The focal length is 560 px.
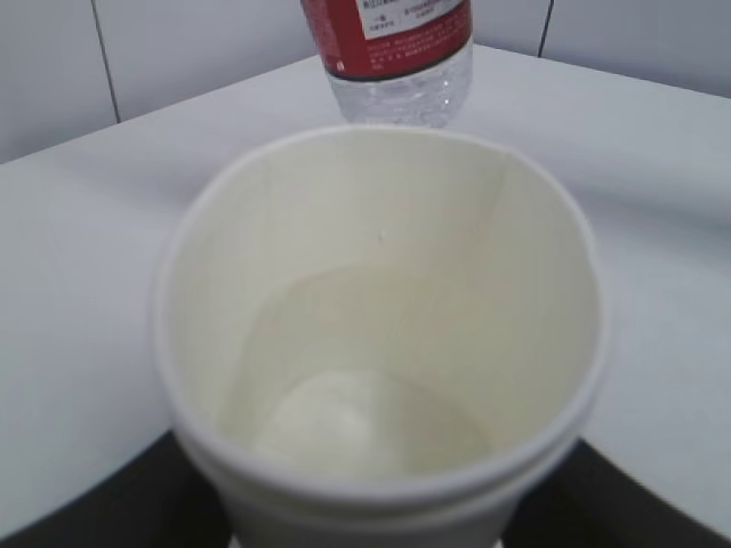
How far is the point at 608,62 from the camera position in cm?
55.2

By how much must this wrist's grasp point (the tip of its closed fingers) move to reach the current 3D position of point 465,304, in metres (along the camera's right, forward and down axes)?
(0.021, 0.012, -0.020)

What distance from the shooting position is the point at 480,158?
115 mm

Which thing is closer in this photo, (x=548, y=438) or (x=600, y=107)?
(x=548, y=438)

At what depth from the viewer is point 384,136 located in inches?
4.58

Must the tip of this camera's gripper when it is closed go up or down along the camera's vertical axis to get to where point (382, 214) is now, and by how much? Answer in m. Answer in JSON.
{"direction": "up", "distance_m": 0.041}

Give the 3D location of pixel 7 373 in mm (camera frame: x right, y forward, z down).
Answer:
(-130, 206, 43)

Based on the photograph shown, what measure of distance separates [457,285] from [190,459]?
0.072 m

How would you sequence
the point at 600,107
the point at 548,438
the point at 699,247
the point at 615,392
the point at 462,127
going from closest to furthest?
the point at 548,438 < the point at 615,392 < the point at 699,247 < the point at 462,127 < the point at 600,107

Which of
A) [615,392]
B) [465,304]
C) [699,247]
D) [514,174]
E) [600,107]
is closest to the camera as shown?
[514,174]

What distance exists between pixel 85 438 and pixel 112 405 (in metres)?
0.014

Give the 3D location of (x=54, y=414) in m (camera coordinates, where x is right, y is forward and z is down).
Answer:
(-0.106, 0.193, 0.054)

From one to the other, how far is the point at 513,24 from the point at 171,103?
0.362 meters

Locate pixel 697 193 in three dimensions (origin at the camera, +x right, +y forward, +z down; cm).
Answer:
(20.8, 35.6, -3.9)

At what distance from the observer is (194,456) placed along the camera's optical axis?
0.279 ft

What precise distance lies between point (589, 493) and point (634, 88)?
0.529 metres

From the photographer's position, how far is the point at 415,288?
0.454 feet

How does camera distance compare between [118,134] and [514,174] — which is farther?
[118,134]

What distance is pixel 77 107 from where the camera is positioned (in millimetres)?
378

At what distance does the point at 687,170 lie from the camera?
0.383m

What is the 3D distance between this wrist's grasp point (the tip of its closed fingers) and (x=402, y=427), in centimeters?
3.3

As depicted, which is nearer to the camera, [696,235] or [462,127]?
[696,235]

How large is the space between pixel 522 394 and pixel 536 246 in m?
0.029

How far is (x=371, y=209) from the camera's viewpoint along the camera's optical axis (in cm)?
12.6

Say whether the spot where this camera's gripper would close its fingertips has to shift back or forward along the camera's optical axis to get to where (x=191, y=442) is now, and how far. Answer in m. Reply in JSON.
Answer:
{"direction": "back", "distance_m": 0.032}

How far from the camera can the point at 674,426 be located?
0.204 meters

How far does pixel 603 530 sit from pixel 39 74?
390 mm
